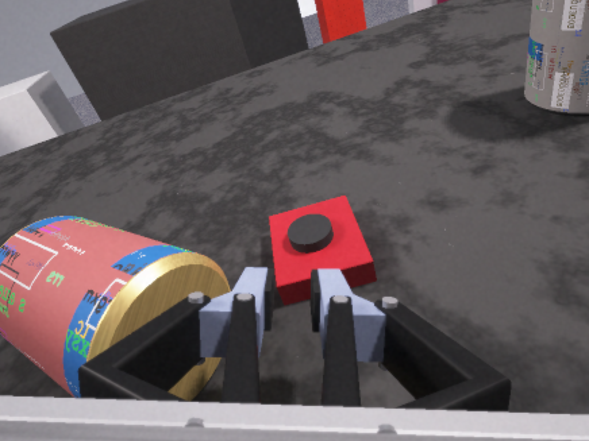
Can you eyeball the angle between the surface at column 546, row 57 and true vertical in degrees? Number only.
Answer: 0
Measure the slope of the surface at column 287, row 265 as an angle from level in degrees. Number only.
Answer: 0
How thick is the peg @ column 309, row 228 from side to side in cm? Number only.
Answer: 2.6
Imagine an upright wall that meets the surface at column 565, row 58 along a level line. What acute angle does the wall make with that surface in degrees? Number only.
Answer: 0
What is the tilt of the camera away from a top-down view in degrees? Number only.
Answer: 52
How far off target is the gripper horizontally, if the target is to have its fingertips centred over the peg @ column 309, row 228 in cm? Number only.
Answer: 6.5
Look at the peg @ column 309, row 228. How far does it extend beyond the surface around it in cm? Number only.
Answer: 0.7
